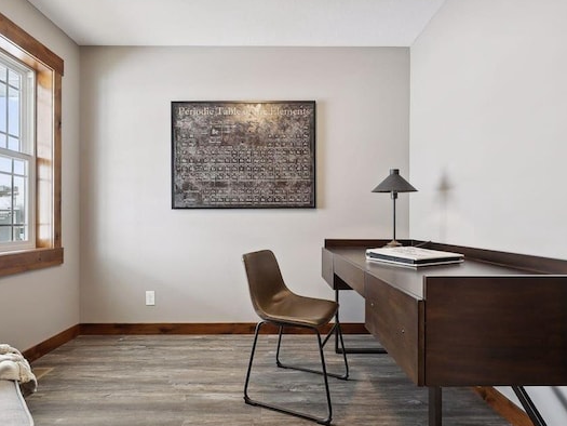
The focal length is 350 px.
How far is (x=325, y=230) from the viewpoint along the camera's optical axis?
2.80m

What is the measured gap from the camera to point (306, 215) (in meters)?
2.80

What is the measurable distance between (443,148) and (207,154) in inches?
66.6

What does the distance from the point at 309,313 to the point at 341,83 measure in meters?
1.87

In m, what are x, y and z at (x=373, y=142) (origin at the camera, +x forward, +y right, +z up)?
(2.82, 0.71, 0.57)

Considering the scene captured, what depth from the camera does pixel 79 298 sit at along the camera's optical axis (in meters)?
2.75

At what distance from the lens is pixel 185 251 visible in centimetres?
277

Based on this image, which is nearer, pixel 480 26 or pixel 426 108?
pixel 480 26

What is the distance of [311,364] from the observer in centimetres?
221

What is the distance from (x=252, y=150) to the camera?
9.06 ft

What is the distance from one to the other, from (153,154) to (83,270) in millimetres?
1089

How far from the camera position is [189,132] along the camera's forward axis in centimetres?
275

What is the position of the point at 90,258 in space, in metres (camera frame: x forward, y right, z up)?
(2.76, -1.55, -0.37)

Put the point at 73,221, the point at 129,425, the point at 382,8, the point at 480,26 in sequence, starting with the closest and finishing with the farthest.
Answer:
1. the point at 129,425
2. the point at 480,26
3. the point at 382,8
4. the point at 73,221

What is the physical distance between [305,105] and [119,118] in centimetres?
148

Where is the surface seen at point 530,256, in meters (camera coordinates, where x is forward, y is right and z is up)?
(1.47, 1.02, -0.18)

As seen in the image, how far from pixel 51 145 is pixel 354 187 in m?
2.25

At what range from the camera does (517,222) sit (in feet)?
5.21

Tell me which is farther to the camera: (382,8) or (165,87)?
(165,87)

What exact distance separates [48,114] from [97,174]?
540mm

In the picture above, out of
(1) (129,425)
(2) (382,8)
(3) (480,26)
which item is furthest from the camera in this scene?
(2) (382,8)

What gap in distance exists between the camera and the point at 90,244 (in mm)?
2759

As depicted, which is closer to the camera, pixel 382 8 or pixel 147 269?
pixel 382 8
